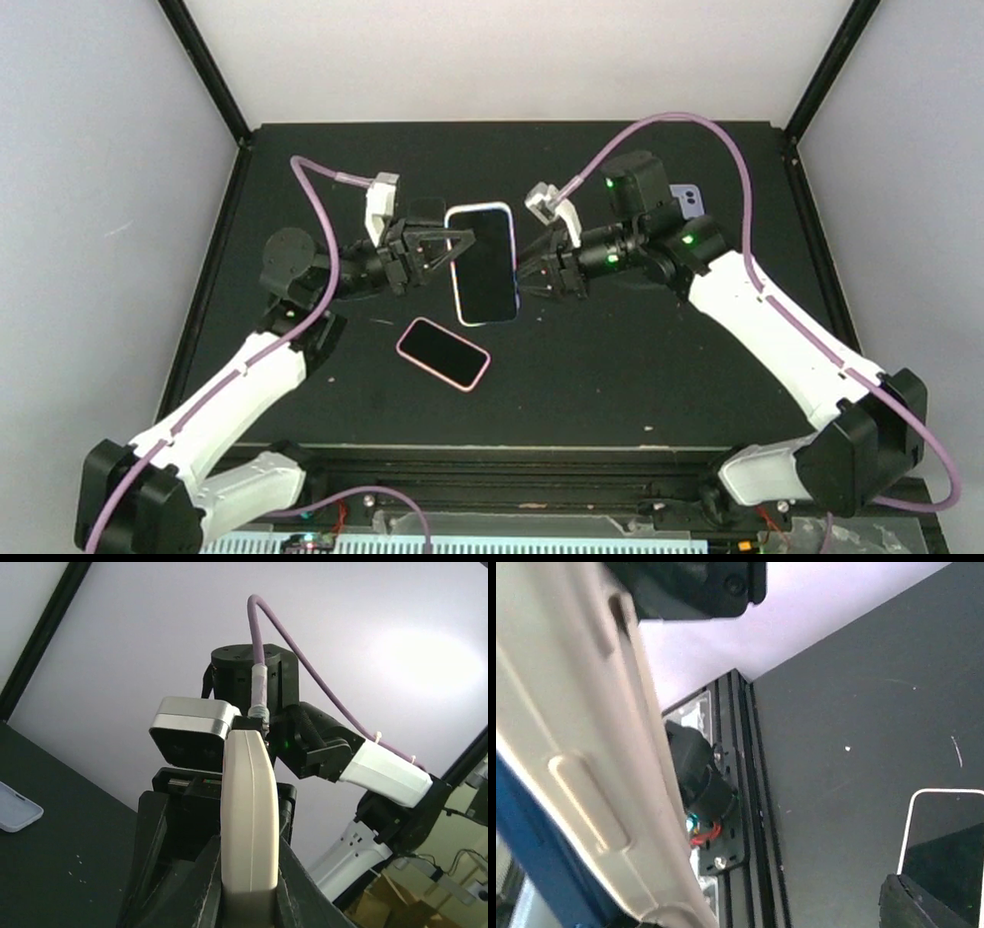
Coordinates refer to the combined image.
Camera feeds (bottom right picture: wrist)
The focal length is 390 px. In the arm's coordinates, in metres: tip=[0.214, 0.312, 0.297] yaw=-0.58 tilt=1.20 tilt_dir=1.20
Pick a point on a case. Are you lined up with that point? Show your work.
Case: at (589, 749)
Spot straight below the gripper: (784, 895)
Gap right in the image ≈ 0.001 m
Gap up in the image ≈ 0.001 m
Image right, in the arm's axes = (cos(yaw), sin(yaw)) = (cos(-0.58), sin(-0.58)) = (0.836, -0.548)
Image up, in the arm's axes = (-sin(yaw), cos(yaw)) = (0.548, 0.836)
Move = gap right × image right + gap up × image up = 0.001 × (0.836, -0.548) + 0.001 × (0.548, 0.836) = (0.001, 0.000) m
New position = tip + move = (0.214, 0.312) + (0.001, 0.000) = (0.215, 0.312) m
Distance to move = √(0.001² + 0.000²) = 0.001 m
Lined up (within 0.02 m)? 0.001 < 0.02, so yes
